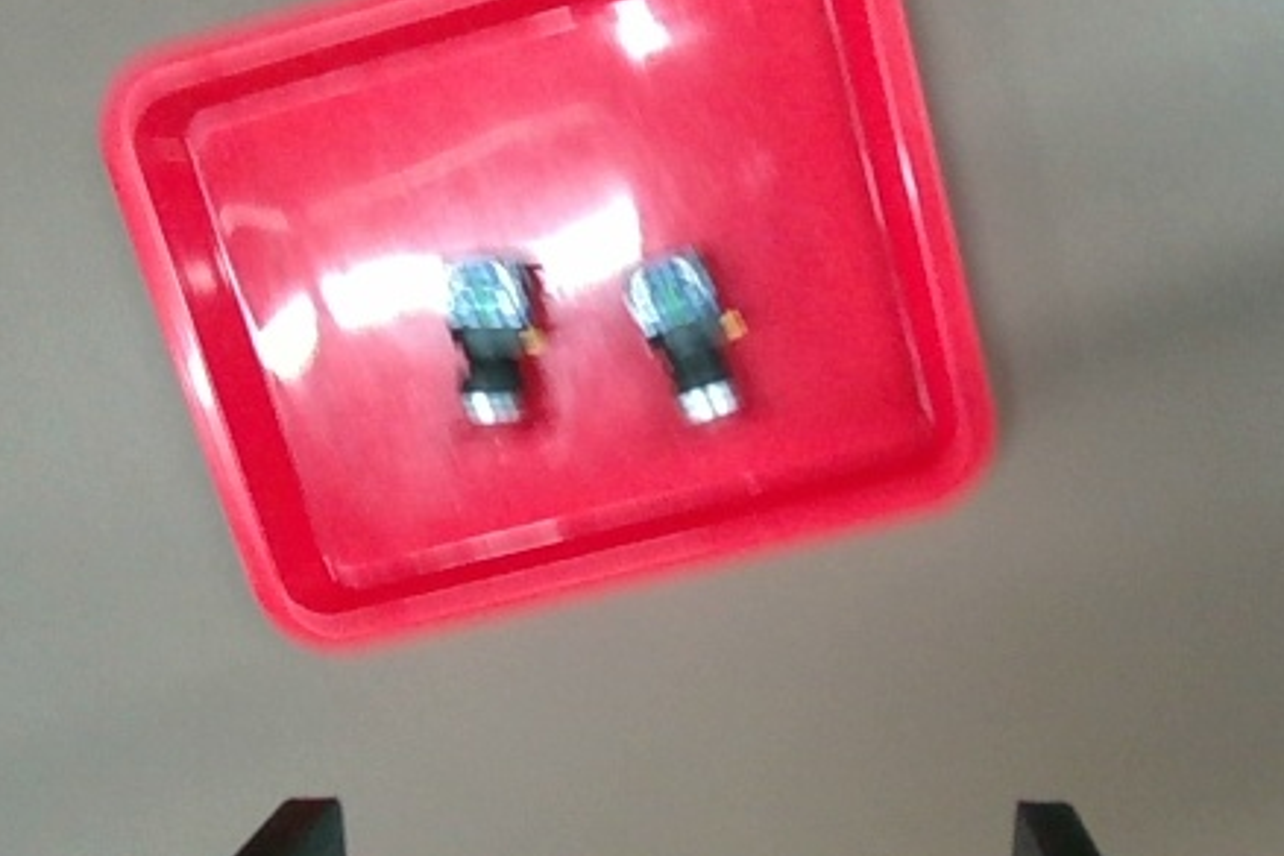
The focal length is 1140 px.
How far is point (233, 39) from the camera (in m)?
0.463
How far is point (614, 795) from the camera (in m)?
0.545
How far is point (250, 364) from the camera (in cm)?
50.8
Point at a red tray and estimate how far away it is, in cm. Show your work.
Location: (617, 92)
Opposite edges: (178, 364), (936, 168)
Size in the image = √((936 − 178)² + (364 − 168)²) = 783 px
Actual size ≈ 33.2 cm
Distance = focal length × actual size / size in the image = 1140 × 33.2 / 783 = 48.3 cm
